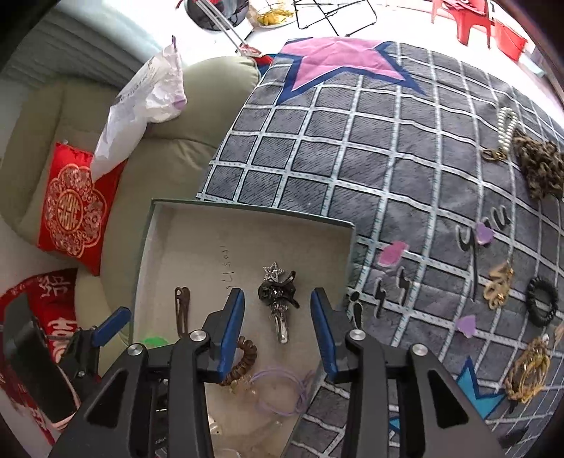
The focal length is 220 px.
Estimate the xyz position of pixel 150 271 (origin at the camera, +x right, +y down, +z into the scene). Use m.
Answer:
(-0.147, 0.037, 0.223)

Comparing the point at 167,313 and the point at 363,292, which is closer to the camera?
the point at 363,292

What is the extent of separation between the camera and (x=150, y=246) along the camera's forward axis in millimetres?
219

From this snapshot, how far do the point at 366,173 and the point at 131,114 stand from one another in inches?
22.50

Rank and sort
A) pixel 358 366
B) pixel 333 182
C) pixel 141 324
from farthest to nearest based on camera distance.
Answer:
1. pixel 141 324
2. pixel 333 182
3. pixel 358 366

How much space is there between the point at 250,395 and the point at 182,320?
10.4 cm

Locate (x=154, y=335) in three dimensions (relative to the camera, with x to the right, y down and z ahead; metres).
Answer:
(-0.151, 0.117, 0.220)

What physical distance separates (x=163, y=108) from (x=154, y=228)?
25.7 cm

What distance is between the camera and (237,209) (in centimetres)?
16.7

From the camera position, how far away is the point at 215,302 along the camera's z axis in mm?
190

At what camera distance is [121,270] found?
443 mm

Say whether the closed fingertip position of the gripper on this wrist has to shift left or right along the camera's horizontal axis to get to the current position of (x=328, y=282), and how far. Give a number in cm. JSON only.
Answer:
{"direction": "right", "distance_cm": 3.7}

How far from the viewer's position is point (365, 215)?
15.4 centimetres

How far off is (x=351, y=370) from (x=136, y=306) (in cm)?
24.3

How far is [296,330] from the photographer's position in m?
0.16

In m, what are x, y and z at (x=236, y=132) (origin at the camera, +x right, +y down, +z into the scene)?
(-0.044, -0.121, 0.220)

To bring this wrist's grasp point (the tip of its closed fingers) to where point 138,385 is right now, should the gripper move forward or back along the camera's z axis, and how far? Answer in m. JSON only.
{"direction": "back", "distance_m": 0.081}

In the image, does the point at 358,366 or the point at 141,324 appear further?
the point at 141,324

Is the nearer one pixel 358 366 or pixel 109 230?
pixel 358 366

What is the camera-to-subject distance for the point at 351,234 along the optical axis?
124 mm

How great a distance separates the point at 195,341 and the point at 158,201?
0.19 meters

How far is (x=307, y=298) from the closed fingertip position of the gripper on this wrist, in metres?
0.04

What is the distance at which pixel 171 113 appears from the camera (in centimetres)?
33.2

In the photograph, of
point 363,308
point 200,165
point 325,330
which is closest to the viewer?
point 325,330

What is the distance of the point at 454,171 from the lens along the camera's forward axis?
0.418 feet

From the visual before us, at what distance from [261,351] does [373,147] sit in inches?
7.78

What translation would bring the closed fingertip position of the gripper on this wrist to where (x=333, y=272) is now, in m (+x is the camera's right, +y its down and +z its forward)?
(0.040, -0.014, 0.022)
